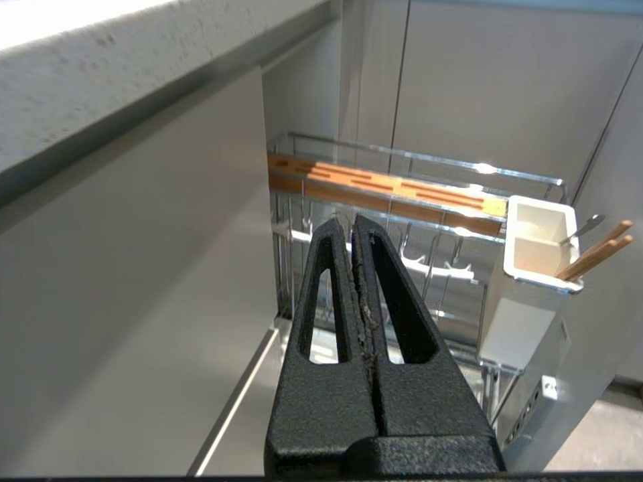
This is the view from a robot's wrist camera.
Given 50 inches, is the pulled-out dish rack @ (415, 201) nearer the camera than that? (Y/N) Y
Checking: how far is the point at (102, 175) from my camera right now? 9.4 inches
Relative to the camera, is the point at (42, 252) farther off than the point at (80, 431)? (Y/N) N
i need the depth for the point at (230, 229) 16.2 inches
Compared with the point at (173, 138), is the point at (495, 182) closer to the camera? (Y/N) N
